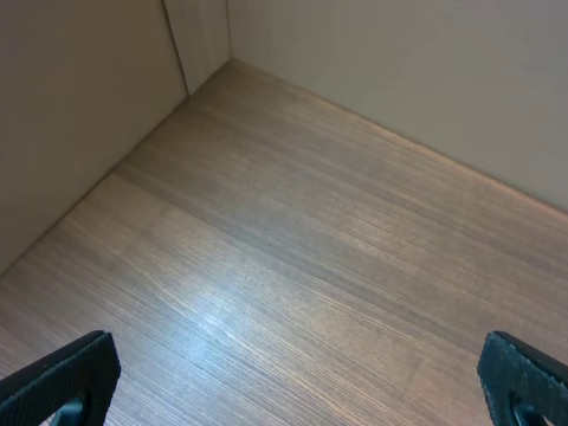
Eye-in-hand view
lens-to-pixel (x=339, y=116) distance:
600 millimetres
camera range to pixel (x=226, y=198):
529 millimetres
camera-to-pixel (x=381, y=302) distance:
451 millimetres
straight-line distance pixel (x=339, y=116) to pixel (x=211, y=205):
244 millimetres
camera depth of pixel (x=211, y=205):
523 millimetres
